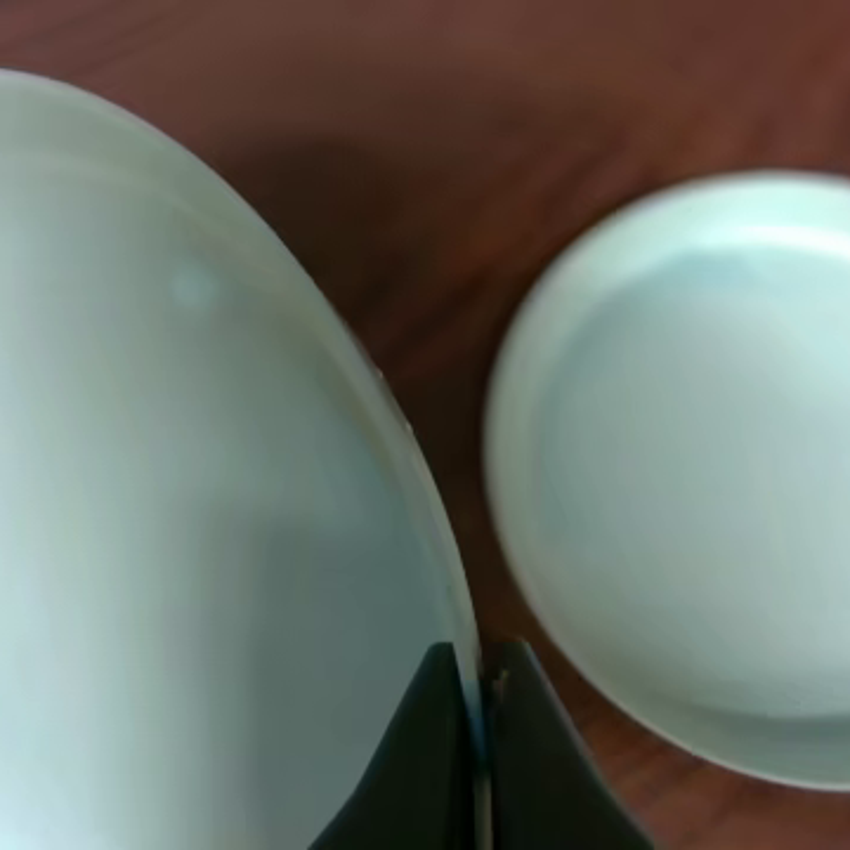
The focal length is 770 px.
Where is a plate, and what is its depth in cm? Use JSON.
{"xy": [813, 482], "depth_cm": 24.2}
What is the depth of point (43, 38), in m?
0.33
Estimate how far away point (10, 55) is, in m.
0.32
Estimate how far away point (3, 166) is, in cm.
12.6
